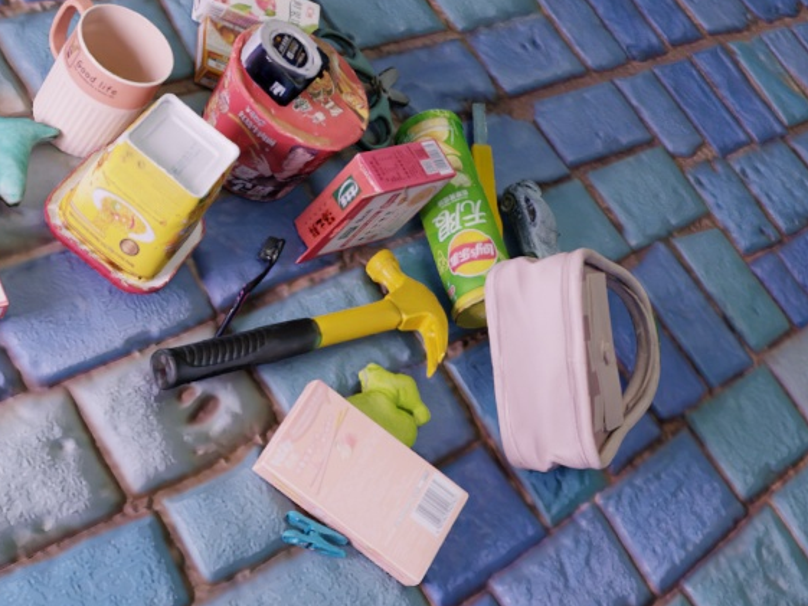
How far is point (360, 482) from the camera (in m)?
1.02
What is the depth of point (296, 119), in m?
1.12
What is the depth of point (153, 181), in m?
0.98
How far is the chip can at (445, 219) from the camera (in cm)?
127.6
